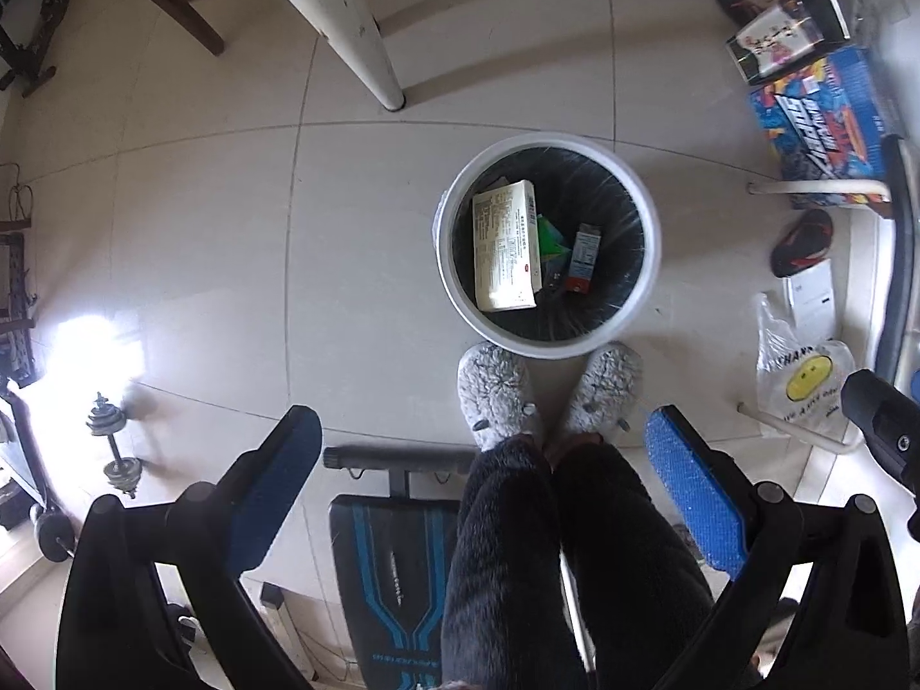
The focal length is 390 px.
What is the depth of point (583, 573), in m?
0.334
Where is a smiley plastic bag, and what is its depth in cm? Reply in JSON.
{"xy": [800, 378], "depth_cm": 60.9}
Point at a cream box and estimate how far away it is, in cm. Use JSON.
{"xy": [502, 249], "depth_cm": 41.8}
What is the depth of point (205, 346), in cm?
69.2
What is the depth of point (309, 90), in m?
0.641
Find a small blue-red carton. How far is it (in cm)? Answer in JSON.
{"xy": [583, 259], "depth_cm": 51.4}
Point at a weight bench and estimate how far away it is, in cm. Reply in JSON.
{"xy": [388, 564], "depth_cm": 61.4}
